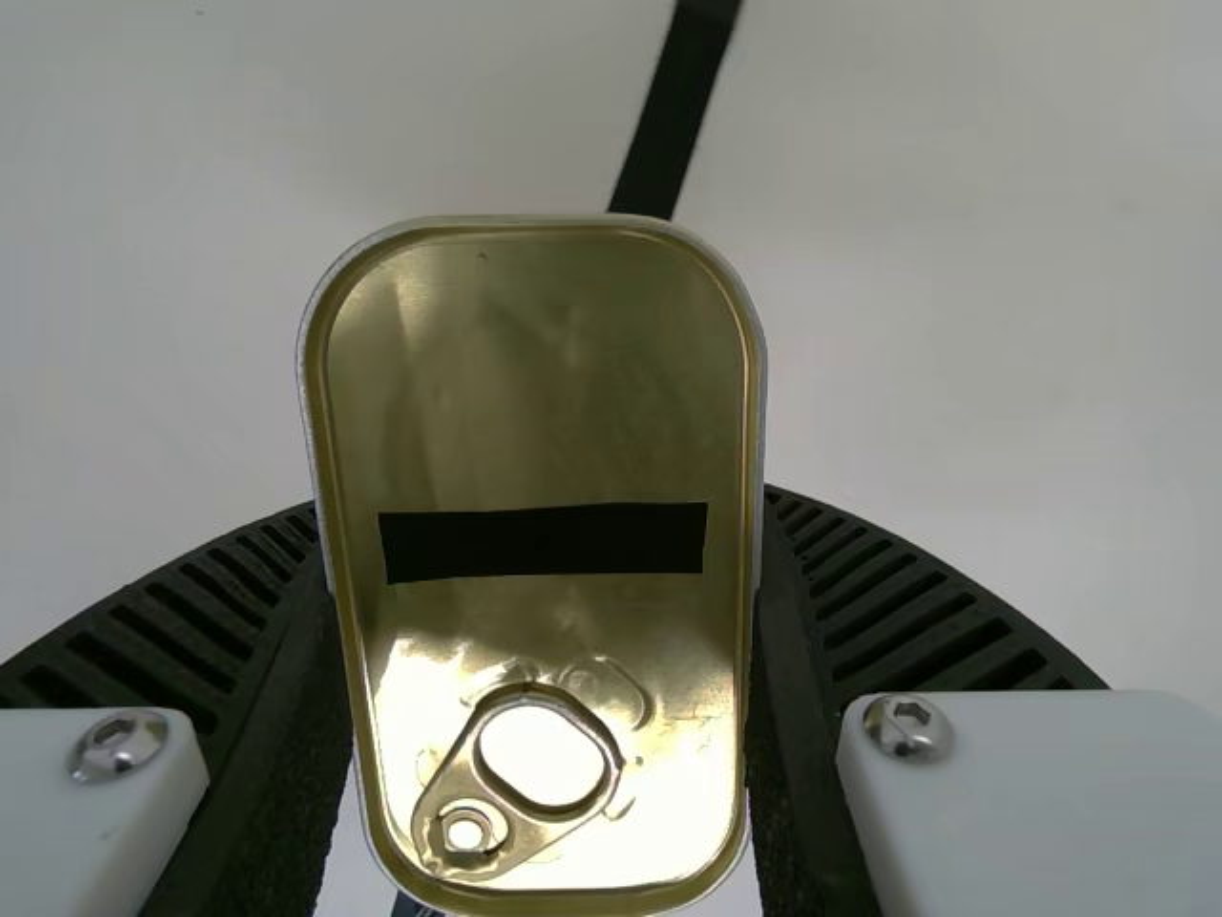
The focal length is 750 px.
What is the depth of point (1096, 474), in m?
0.24
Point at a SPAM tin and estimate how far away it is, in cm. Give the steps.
Location: (535, 421)
Edge pixels: (325, 566), (758, 566)
Apparent size = 758 − 325 = 433 px
Real size ≈ 5.4 cm
Distance = focal length × real size ÷ apparent size = 750 × 5.4 ÷ 433 = 9.4 cm
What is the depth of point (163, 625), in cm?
8.2
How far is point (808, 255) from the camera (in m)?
0.23
